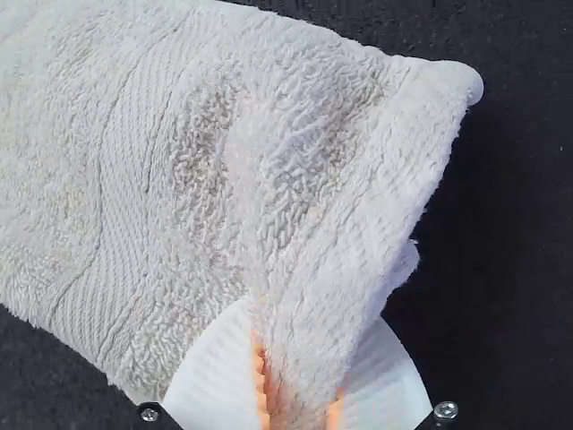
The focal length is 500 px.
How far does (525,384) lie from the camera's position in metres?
0.102

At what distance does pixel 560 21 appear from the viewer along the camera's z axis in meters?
0.104
